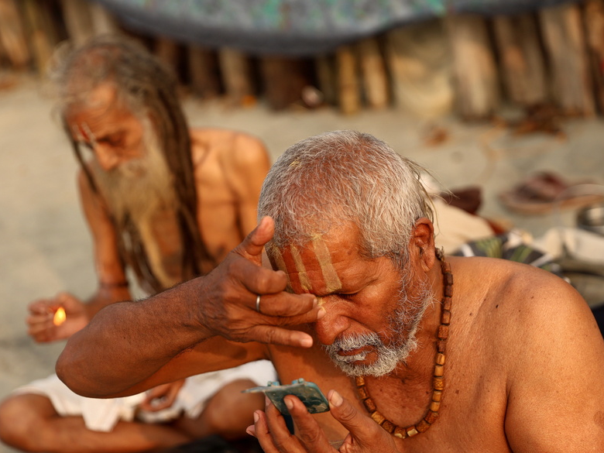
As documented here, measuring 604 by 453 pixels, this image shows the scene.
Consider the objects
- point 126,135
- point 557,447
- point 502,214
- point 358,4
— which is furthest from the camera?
point 358,4

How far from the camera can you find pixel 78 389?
2809 millimetres

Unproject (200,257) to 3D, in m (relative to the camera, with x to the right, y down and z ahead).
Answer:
(-0.58, 0.18, 4.25)

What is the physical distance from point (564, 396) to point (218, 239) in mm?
2408

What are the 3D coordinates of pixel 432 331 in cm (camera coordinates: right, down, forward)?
(46, 37, 259)

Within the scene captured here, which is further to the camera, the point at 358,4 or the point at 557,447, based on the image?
the point at 358,4

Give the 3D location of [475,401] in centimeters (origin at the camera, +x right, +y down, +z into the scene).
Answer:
(58, 59, 249)

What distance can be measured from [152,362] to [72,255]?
3913 millimetres

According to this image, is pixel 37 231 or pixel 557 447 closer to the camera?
pixel 557 447

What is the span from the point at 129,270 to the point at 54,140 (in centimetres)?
365

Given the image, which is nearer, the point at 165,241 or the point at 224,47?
the point at 165,241

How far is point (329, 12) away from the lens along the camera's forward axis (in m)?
6.88

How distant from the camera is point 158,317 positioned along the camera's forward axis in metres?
2.42

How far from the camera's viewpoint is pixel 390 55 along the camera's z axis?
7.22 metres

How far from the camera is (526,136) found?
21.1 ft

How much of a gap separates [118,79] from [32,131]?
5554 millimetres

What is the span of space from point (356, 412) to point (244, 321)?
42 cm

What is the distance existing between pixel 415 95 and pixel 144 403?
4.51 meters

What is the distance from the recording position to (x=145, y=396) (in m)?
3.80

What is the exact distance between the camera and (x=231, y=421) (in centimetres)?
364

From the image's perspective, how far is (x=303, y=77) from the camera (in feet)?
25.9

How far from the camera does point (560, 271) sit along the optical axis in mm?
3866

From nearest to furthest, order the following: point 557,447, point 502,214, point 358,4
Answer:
point 557,447
point 502,214
point 358,4
